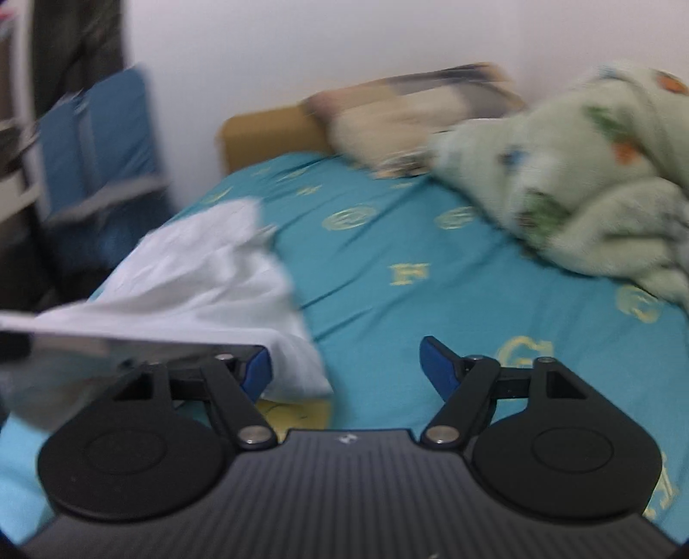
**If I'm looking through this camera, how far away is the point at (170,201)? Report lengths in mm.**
1186

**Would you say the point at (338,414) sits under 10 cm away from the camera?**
Nope

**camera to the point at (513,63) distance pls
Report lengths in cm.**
93.5

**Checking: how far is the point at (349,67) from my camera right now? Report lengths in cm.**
97.3

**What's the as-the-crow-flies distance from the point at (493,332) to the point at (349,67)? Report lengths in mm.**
1045

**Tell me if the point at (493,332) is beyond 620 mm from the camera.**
Nope

